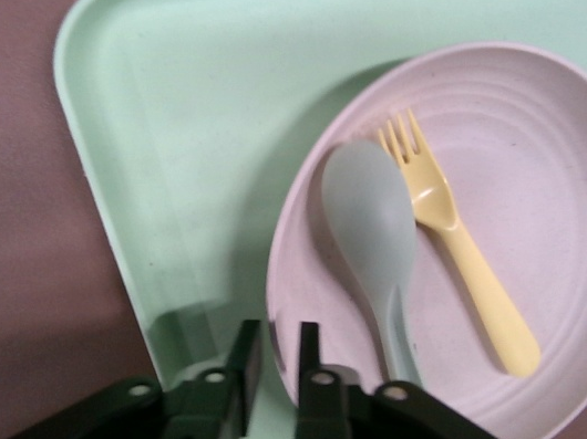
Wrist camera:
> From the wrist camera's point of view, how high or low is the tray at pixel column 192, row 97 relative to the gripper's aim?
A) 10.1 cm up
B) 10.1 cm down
A
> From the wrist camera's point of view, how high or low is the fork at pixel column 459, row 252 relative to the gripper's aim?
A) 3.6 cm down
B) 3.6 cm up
B
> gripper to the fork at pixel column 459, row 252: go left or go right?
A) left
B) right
B
